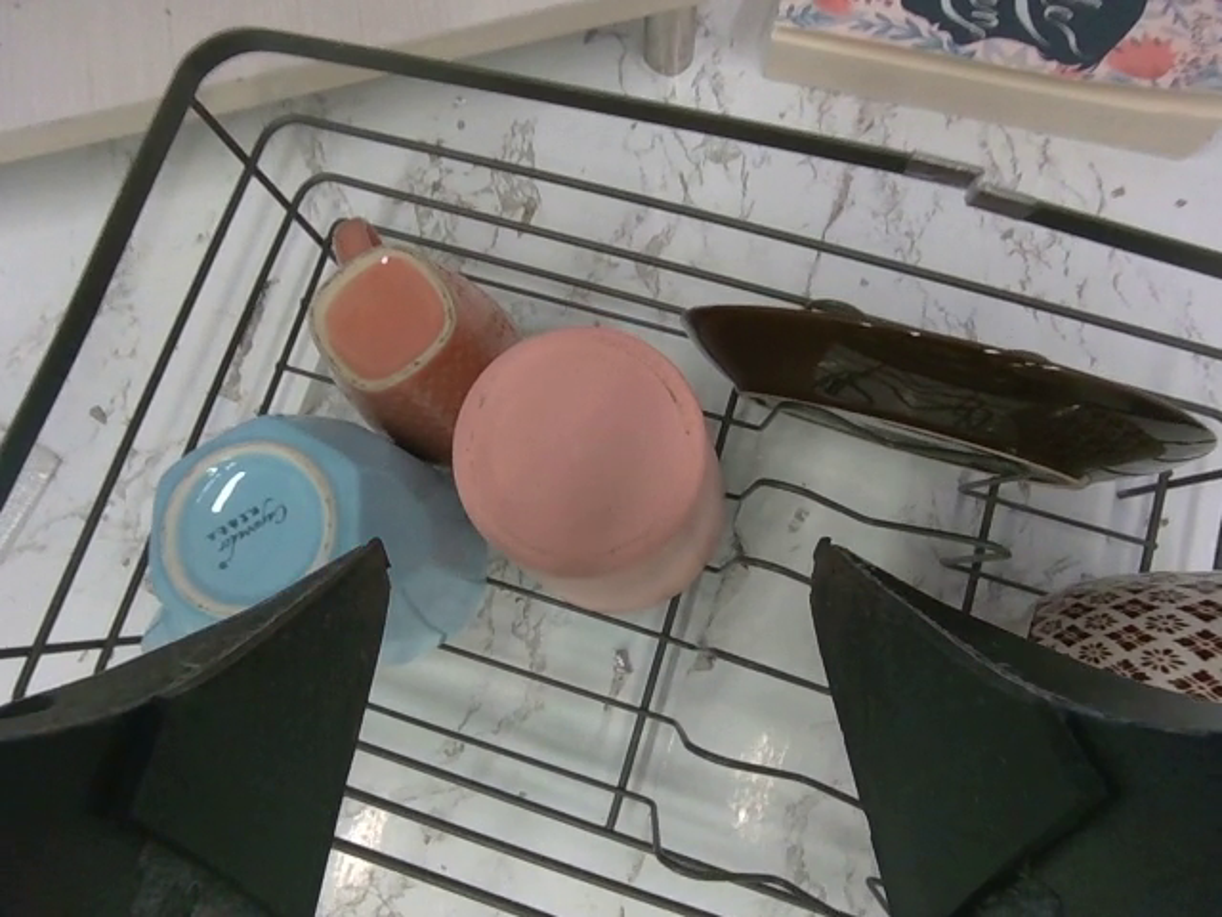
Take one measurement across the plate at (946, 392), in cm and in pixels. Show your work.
True size ~ 14.6 cm
Edge pixels: (688, 333), (1181, 463)
Size in pixels = sqrt((1181 - 688)**2 + (463 - 333)**2) = 510 px
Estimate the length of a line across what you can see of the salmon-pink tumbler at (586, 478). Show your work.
True size ~ 5.9 cm
Edge pixels: (518, 565), (675, 367)
Size in pixels = sqrt((675 - 518)**2 + (565 - 367)**2) = 253 px
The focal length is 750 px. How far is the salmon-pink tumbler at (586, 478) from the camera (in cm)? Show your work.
Distance from the camera = focal length * true size / size in pixels = 750 * 5.9 / 253 = 17.5 cm
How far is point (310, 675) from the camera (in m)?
0.111
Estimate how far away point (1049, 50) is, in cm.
32.0
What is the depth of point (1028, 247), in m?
0.337
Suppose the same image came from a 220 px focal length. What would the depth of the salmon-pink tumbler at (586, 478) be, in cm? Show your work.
Distance from the camera = focal length * true size / size in pixels = 220 * 5.9 / 253 = 5.1 cm
